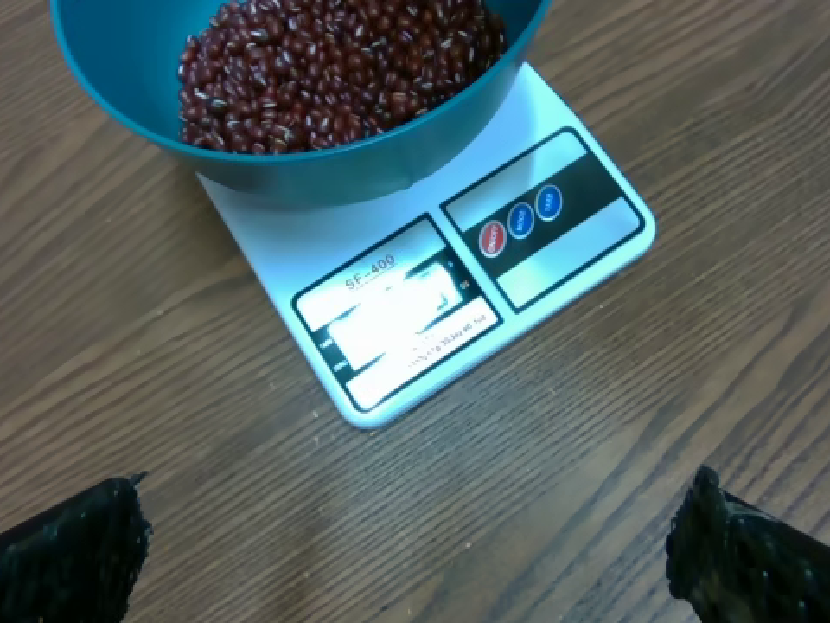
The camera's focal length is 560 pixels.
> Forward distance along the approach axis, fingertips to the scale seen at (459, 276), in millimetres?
142 mm along the approach axis.
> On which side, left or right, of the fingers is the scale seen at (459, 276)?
Confirmed: right.
